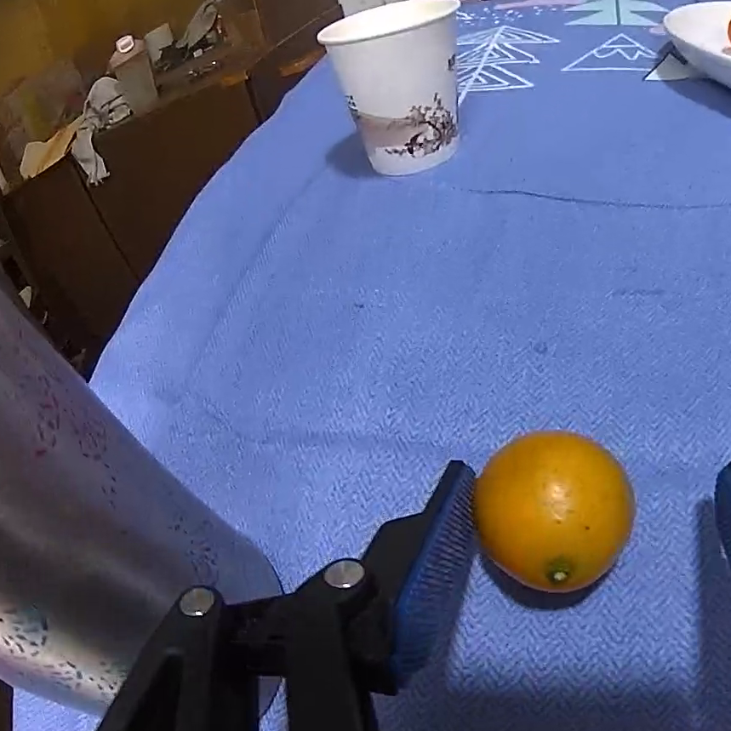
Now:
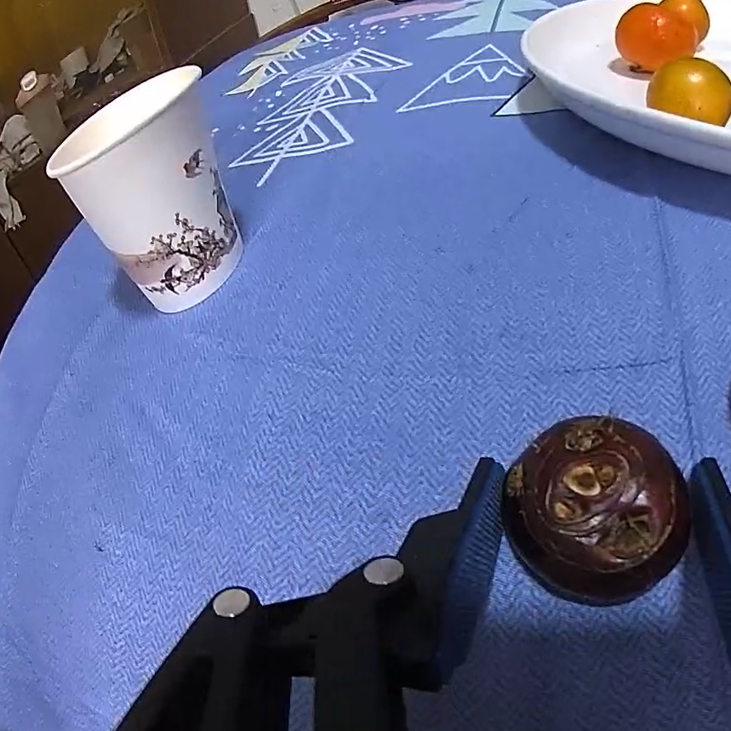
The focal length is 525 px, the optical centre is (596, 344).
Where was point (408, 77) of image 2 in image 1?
[560, 50]
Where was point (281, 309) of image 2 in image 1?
[514, 171]
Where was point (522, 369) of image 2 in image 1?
[707, 205]
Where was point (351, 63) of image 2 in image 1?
[502, 35]
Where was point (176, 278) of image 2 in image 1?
[418, 144]
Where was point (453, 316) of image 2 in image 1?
[653, 178]
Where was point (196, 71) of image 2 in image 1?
[452, 1]
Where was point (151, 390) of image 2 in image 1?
[397, 216]
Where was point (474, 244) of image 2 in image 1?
[656, 145]
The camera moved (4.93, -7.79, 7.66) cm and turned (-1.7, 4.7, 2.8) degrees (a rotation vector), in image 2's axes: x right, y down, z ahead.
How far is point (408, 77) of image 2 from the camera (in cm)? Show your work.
Same point in image 1: (560, 50)
Lens distortion: too large to triangulate
Estimated depth ~ 28.9 cm
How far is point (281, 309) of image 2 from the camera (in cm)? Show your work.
Same point in image 1: (514, 171)
Lens distortion: too large to triangulate
Estimated depth ~ 16.5 cm
